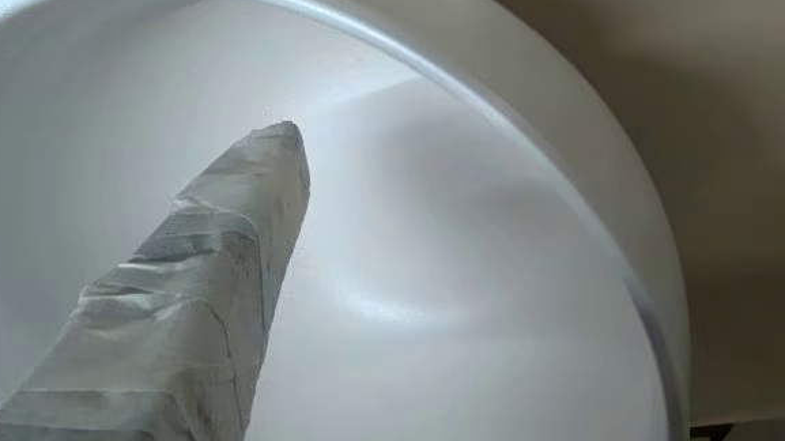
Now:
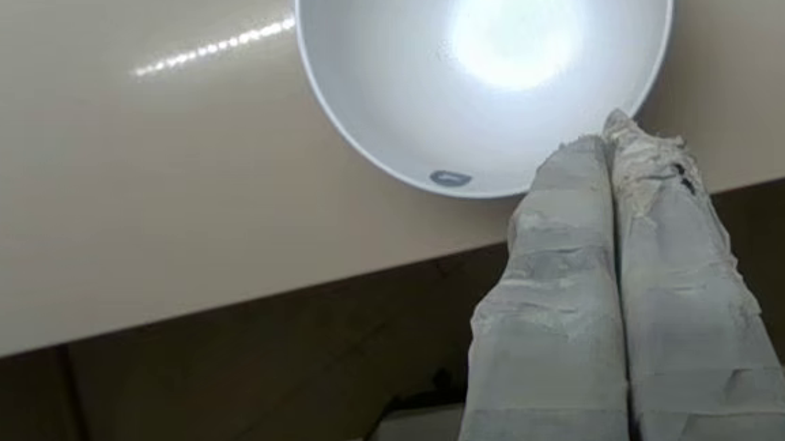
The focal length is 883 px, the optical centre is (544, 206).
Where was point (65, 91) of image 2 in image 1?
out of view
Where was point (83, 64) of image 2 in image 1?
out of view
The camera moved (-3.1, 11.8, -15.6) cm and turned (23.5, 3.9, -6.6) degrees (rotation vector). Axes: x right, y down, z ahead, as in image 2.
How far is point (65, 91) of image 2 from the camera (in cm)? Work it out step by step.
Match in image 1: out of view, so can't triangulate
Estimated depth ≈ 35.2 cm
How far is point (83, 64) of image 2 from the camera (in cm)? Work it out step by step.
Match in image 1: out of view, so can't triangulate
Estimated depth ≈ 35.0 cm
